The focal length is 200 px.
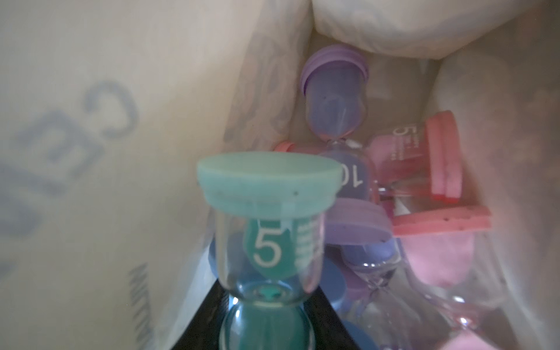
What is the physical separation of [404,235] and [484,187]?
40 mm

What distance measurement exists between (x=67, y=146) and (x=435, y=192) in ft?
0.417

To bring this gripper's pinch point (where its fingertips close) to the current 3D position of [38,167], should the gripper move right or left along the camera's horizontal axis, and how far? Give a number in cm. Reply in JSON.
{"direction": "left", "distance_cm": 4.7}

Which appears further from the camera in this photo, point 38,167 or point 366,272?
point 366,272

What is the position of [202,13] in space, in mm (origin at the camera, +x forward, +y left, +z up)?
(54, 19, 42)

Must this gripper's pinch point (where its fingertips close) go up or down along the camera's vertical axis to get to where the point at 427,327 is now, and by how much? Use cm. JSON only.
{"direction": "down", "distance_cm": 2.3}

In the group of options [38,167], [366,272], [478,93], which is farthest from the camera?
[366,272]

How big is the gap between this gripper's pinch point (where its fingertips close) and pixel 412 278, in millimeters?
75

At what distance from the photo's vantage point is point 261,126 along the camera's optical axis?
11.8 centimetres

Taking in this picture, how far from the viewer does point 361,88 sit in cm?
11.5

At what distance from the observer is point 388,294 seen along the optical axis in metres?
0.122

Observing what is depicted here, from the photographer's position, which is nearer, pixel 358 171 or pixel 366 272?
pixel 358 171

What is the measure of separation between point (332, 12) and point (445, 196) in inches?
3.51

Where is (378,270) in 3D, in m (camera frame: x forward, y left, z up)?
(0.119, -0.065, -0.054)

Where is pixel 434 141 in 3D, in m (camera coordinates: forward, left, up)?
(0.087, -0.073, 0.014)

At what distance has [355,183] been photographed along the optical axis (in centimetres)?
8.6

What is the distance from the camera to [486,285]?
0.291 ft

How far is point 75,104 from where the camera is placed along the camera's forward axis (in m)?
0.040

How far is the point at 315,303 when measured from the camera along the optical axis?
0.080 meters

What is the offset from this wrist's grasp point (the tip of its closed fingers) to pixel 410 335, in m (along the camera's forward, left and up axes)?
(0.011, -0.075, -0.030)

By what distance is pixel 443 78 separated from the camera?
0.106m

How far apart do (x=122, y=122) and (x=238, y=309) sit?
0.072 m

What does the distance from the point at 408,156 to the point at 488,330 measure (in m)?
0.078

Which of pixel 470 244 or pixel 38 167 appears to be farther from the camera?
pixel 470 244

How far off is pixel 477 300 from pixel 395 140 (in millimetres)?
77

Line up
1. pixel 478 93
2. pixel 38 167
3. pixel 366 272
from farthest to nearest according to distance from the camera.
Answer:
pixel 366 272, pixel 478 93, pixel 38 167

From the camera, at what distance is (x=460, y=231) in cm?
8.5
